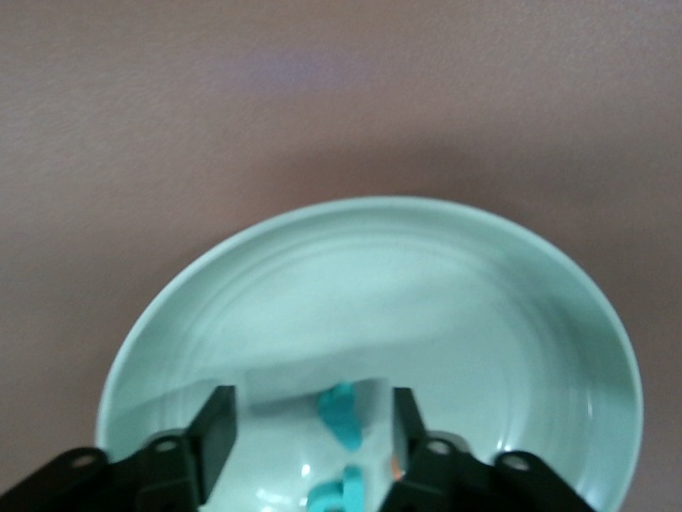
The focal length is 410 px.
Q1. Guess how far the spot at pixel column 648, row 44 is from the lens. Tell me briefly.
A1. Looks like 0.142 m.

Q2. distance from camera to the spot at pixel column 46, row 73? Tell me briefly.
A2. Somewhere near 0.134 m.

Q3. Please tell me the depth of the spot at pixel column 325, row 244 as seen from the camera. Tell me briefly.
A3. Close to 0.146 m.

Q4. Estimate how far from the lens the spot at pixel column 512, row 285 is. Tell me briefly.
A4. It's roughly 0.153 m from the lens.

